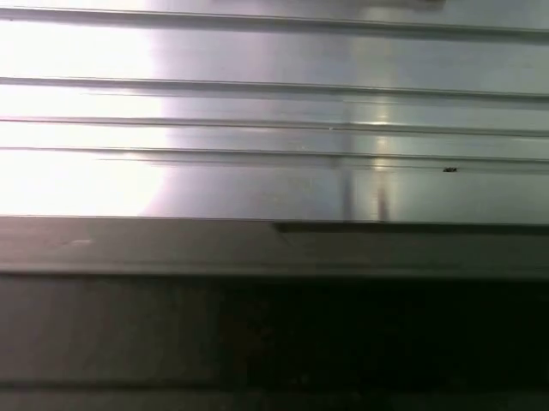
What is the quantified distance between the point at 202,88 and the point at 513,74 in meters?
0.189

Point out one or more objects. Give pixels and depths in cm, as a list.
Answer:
- slatted table (256,121): 20.3 cm

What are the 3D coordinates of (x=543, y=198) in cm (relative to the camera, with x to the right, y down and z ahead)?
(17.2, -0.7, 21.4)

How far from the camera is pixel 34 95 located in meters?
0.197

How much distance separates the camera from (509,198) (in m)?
0.214

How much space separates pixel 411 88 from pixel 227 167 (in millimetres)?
120

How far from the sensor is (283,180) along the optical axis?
209mm

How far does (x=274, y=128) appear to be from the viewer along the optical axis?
0.205 m

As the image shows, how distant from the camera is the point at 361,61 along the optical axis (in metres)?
0.202

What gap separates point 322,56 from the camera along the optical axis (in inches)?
7.90

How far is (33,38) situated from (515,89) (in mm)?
287

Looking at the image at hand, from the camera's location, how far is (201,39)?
0.197 meters

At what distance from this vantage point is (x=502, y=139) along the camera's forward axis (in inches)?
8.30

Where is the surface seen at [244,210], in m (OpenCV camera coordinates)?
(-0.017, 0.001, 0.209)

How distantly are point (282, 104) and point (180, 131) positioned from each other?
0.207 ft
